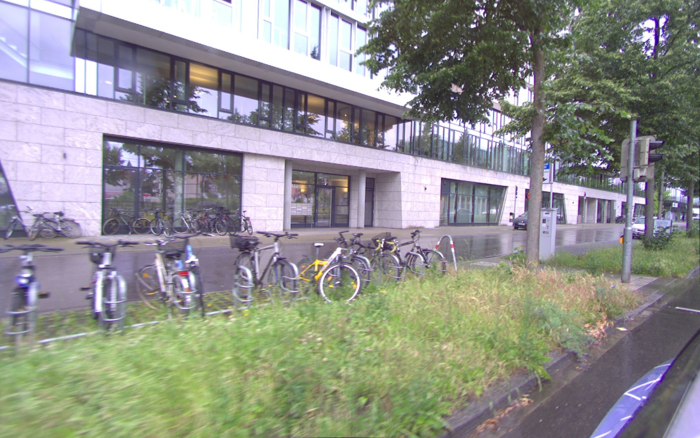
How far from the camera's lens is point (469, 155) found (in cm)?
2985

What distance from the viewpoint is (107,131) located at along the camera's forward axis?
1321 cm

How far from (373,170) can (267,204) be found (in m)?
8.20

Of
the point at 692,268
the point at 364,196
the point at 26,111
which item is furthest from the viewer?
the point at 364,196

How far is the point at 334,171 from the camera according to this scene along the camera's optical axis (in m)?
22.8

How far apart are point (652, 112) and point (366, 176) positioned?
15122 mm

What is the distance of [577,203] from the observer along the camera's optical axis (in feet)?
145

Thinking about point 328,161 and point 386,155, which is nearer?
point 328,161

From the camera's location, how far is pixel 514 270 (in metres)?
6.44

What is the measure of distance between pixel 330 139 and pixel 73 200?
1197cm

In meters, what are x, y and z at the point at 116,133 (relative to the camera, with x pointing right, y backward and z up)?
(-8.45, -13.39, 2.88)

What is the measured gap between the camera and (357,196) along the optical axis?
24036 millimetres

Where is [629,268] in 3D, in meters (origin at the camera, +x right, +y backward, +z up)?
(6.30, -8.04, -1.15)

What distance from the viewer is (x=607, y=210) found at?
53.5 metres

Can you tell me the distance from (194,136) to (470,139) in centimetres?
2176

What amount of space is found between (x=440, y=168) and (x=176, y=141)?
17919 millimetres

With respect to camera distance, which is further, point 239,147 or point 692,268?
point 239,147

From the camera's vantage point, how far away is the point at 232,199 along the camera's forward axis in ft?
72.9

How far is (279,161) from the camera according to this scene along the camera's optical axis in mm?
18138

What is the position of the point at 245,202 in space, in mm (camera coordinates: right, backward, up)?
(-4704, -17050, 585)

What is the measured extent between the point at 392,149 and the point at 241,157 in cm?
1019

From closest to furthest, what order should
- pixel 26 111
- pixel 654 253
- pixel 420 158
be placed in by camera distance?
pixel 654 253
pixel 26 111
pixel 420 158

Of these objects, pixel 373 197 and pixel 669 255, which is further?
pixel 373 197
